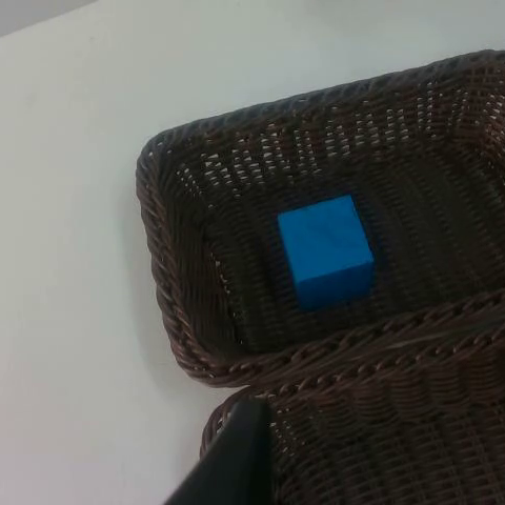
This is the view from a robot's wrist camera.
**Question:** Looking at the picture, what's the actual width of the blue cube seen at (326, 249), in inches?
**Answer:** Looks like 2.0 in.

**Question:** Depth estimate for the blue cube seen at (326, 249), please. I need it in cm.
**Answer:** 39.6 cm, roughly.

